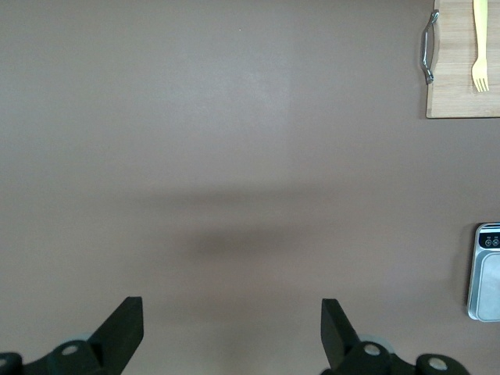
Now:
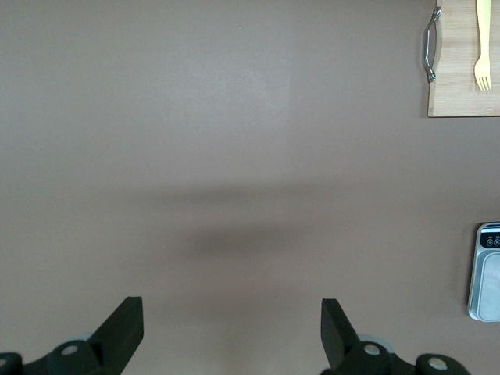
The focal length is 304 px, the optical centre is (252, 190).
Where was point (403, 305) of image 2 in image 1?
[402, 305]
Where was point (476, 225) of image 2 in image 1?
[474, 225]
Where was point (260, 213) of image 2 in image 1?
[260, 214]
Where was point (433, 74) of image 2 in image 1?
[431, 76]
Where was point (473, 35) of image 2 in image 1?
[471, 37]
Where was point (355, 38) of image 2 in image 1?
[353, 40]
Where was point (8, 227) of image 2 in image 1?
[9, 228]
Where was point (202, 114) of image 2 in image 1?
[202, 115]
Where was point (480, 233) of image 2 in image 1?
[478, 234]
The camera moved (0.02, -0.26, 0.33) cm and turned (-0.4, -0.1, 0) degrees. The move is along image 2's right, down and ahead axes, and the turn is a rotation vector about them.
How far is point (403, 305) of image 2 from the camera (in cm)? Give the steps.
Match in image 1: (402, 305)
Lens distortion: small
Without the rotation = (402, 305) rotated by (0.4, 0.1, 0) degrees = (402, 303)
Shift in y = 303 - 305 = -2 px, too small to triangulate
Depth by eye ≈ 61.1 cm
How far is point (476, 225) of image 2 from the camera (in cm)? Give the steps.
Match in image 1: (474, 225)
Lens distortion: small
Without the rotation = (474, 225) rotated by (0.4, 0.1, 0) degrees = (475, 223)
Shift in y = 223 - 225 = -2 px, too small to triangulate
Depth by eye ≈ 58.5 cm
